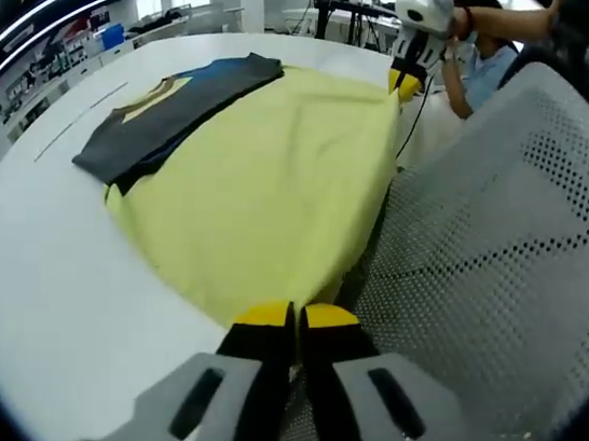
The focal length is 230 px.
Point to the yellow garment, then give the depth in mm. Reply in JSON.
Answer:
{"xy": [261, 179], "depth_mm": 178}

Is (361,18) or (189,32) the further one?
(189,32)

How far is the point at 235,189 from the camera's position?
0.172m

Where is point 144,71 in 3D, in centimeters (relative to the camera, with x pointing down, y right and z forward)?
(-36.4, -38.0, 38.4)

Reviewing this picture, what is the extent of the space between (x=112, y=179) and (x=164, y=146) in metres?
0.066

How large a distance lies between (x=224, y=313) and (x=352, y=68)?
0.436m

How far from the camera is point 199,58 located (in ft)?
1.289

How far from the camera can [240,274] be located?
0.136 meters

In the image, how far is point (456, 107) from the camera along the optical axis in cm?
54.8

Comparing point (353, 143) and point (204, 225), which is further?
point (353, 143)

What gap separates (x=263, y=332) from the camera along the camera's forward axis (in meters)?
0.084

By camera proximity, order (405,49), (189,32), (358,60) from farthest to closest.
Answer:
(189,32)
(358,60)
(405,49)

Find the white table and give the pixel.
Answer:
(36, 276)

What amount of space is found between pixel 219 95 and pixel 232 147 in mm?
120

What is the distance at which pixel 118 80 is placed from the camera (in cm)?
38.0

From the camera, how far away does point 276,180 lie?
177mm

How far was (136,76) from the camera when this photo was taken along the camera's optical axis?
1.216 ft

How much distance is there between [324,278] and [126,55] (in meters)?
1.188

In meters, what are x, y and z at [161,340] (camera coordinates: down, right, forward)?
(0.075, -0.081, 0.108)
